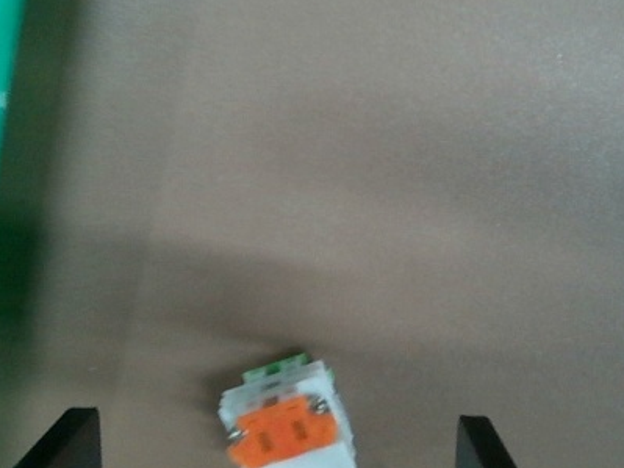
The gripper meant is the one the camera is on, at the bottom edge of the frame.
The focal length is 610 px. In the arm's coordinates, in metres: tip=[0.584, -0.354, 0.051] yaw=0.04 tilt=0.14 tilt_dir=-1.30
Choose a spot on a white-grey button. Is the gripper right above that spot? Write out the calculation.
White-grey button: pixel (288, 442)
Spot straight below the gripper: (282, 391)
Offset right in the picture: about 0.001 m
Offset up in the picture: about -0.014 m
Picture right, in the arm's axes = (cos(yaw), sin(yaw)) = (cos(0.04), sin(0.04)) = (0.999, 0.040)
Picture up, in the arm's axes = (-sin(yaw), cos(yaw)) = (-0.040, 0.999)
Move = offset right * picture right + offset up * picture up = 0.001 * (0.999, 0.040) + (-0.014) * (-0.040, 0.999) = (0.002, -0.014) m
New position = tip + move = (0.584, -0.354) + (0.002, -0.014) = (0.586, -0.368) m
Distance to move = sqrt(0.002^2 + (-0.014)^2) = 0.014 m
Lined up (within 0.02 m)? 0.014 < 0.02, so yes
